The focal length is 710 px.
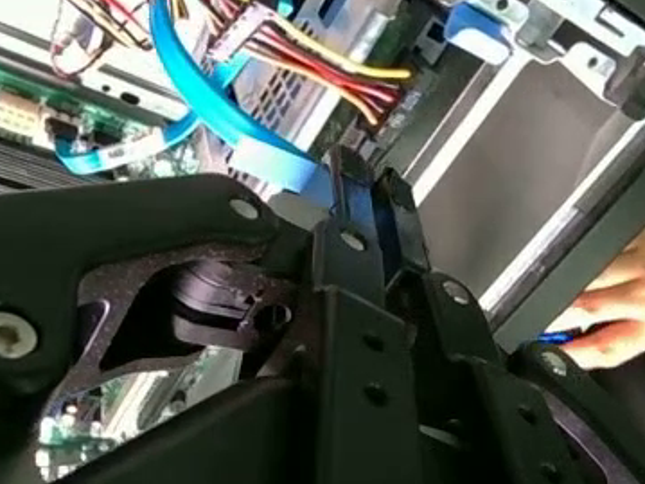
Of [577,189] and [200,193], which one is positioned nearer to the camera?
[200,193]

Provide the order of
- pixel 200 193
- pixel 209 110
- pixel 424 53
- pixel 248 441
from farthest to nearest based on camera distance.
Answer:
1. pixel 424 53
2. pixel 209 110
3. pixel 200 193
4. pixel 248 441

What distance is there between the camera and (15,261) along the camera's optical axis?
0.255 feet

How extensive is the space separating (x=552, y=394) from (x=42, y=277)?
0.081m

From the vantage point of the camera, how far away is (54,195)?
0.091 meters

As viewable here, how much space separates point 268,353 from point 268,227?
0.80 inches

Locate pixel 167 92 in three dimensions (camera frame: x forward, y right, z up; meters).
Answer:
(0.336, -0.073, 0.071)

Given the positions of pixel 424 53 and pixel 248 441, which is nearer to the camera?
pixel 248 441

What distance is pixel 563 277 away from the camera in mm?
226

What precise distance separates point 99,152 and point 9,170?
69 mm

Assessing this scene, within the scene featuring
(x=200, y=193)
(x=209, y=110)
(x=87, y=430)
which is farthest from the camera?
(x=87, y=430)

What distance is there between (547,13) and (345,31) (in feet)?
0.177

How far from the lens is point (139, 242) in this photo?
0.092 metres

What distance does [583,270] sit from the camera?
0.226 m

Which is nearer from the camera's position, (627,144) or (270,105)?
(627,144)

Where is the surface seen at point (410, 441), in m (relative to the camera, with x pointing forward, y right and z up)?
(0.080, 0.010, -0.022)

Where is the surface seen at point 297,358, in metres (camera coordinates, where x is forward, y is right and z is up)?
(0.096, -0.003, -0.016)

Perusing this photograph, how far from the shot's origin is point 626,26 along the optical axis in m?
0.179

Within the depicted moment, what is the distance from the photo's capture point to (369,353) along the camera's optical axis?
9.1 cm

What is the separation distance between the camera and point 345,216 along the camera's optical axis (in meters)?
0.138

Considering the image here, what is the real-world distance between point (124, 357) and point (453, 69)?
12.7 centimetres

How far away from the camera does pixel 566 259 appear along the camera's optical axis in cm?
22.2

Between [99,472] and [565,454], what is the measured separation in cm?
5.8
